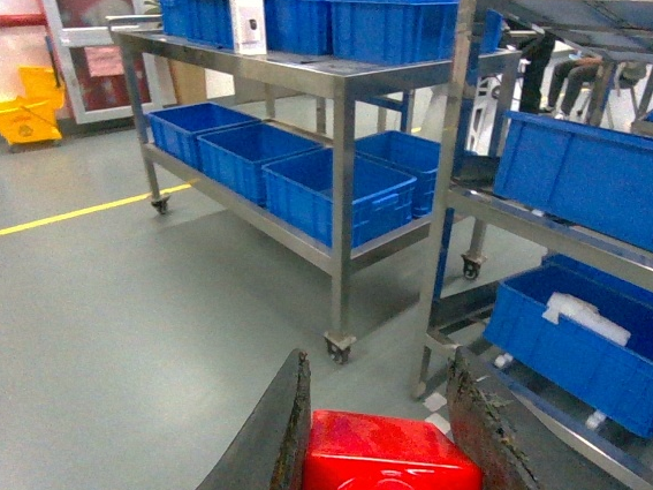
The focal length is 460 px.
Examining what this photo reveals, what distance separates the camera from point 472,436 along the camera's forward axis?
0.266 ft

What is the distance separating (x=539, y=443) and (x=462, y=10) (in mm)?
977

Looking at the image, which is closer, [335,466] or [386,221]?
[335,466]

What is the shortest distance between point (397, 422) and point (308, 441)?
0.020m

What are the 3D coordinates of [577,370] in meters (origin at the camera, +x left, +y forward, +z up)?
(-0.574, 1.036, -0.288)

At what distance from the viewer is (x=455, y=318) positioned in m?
1.320

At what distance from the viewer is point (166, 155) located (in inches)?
84.16

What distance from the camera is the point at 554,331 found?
1060 millimetres

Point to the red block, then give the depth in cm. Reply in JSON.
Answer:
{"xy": [392, 474], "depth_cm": 7.8}

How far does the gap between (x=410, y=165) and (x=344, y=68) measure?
74.8 centimetres

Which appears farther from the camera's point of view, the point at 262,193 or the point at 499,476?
the point at 262,193

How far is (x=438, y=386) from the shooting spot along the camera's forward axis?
4.650ft

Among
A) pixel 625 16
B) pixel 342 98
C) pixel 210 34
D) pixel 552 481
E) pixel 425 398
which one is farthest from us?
pixel 210 34

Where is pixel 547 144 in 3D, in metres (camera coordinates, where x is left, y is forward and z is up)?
(-0.432, 0.900, 0.196)

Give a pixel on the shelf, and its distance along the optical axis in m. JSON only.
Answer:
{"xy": [457, 122], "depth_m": 0.961}

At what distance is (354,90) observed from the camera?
1.095 metres

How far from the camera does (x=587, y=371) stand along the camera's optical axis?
40.05 inches

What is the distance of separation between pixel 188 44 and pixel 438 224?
4.032ft

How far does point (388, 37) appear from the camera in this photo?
129.0 centimetres
